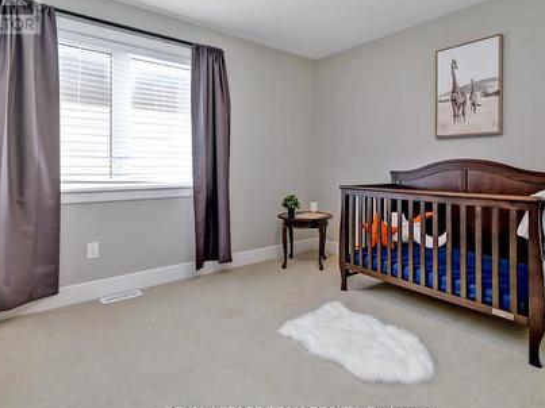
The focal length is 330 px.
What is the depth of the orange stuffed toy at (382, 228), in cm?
250.4
